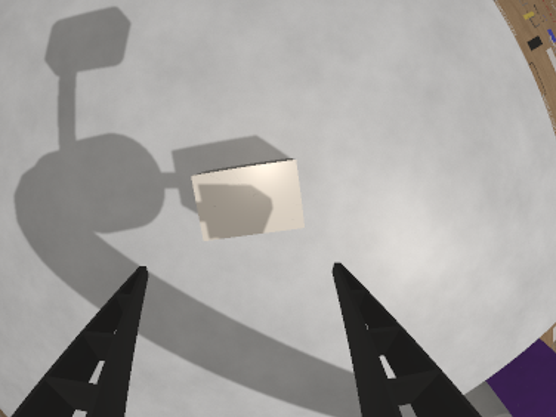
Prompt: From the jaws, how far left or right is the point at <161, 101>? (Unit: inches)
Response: Left by 2.3 in.

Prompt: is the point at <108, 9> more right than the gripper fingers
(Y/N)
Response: N.

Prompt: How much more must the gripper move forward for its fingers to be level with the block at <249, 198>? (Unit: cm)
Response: Approx. 6.3 cm.

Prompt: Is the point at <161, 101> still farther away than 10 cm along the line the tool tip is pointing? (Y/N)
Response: Y.

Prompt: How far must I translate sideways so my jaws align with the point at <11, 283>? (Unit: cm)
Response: Left by 25.2 cm.

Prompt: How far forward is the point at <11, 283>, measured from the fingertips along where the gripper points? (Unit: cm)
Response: Approx. 9.5 cm.

